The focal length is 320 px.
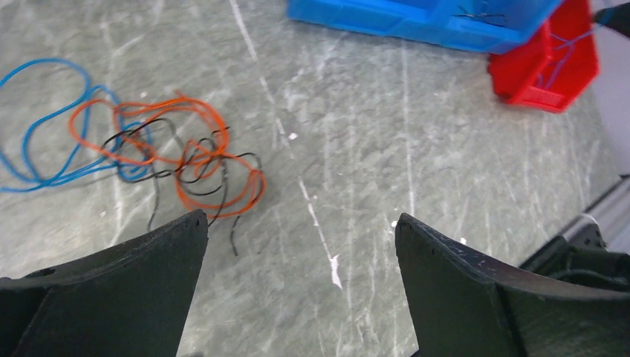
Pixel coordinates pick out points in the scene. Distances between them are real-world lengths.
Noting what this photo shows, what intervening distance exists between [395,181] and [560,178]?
1.077 ft

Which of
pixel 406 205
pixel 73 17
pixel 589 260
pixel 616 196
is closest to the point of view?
pixel 73 17

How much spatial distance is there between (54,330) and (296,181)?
0.24 m

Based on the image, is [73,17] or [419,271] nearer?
[419,271]

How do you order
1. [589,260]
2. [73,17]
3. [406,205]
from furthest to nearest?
[589,260], [406,205], [73,17]

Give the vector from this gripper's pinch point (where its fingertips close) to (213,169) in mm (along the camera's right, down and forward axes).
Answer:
(-78, -27, 118)

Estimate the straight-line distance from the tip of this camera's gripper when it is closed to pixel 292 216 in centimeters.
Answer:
14.5

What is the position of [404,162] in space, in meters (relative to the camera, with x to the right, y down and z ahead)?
(0.101, -0.020, 0.358)

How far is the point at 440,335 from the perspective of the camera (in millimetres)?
95

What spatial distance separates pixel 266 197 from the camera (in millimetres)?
284

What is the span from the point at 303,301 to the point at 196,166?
150mm

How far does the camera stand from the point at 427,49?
39.5 centimetres

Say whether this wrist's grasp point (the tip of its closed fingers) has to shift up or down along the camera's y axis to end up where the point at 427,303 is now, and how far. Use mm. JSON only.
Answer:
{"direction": "down", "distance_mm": 23}

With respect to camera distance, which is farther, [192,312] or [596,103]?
[596,103]

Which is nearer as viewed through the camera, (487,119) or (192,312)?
(192,312)

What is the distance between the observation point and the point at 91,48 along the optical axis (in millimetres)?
237

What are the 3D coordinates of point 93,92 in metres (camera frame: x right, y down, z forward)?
(-0.164, -0.065, 0.235)

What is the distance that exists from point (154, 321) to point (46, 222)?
17.6 cm

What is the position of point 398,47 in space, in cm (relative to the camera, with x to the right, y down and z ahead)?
(9.9, -15.5, 37.3)

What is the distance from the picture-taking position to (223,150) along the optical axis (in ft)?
0.89

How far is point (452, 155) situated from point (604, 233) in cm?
35.9

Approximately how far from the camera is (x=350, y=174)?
325mm

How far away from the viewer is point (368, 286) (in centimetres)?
32.0

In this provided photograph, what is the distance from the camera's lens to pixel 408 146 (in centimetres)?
36.3

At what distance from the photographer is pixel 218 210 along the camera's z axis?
10.43 inches

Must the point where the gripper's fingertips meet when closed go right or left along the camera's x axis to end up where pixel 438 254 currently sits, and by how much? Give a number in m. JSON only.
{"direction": "right", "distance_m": 0.044}

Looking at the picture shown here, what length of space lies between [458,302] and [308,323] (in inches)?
9.08
